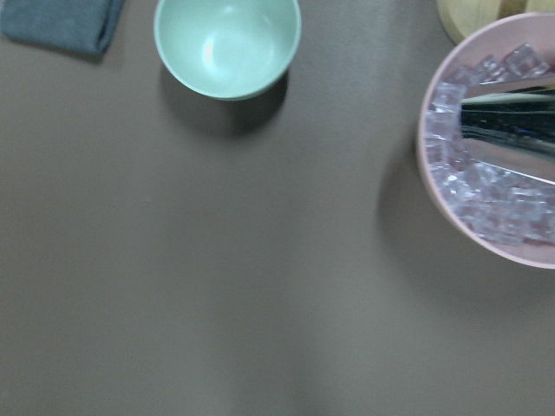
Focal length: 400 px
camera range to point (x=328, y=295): 41 cm.
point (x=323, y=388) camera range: 40 cm.
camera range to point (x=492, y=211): 36 cm.
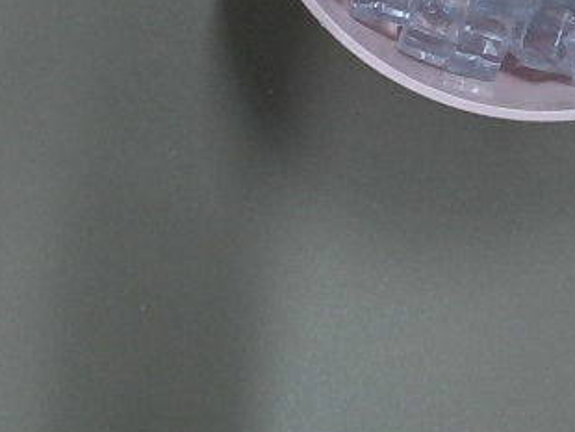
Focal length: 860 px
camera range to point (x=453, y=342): 37 cm.
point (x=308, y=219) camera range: 37 cm.
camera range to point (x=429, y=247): 37 cm.
